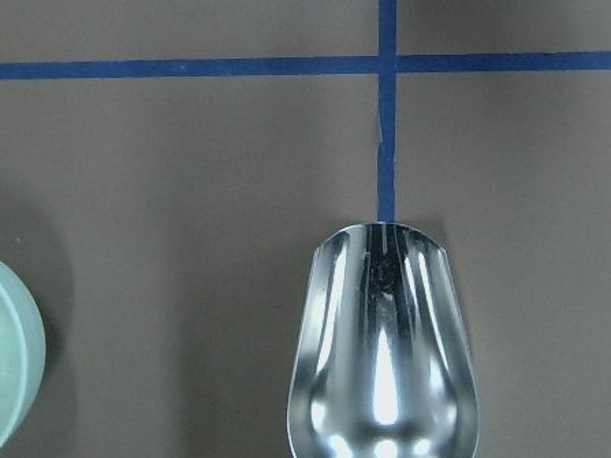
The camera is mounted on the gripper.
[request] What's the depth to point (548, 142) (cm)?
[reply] approx. 33.9 centimetres
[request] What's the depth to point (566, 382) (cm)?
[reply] approx. 34.7 centimetres
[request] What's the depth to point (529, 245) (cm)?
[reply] approx. 34.5 centimetres
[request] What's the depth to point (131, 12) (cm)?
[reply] approx. 36.9 centimetres
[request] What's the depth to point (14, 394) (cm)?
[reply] approx. 38.9 centimetres
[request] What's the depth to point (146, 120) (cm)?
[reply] approx. 37.2 centimetres
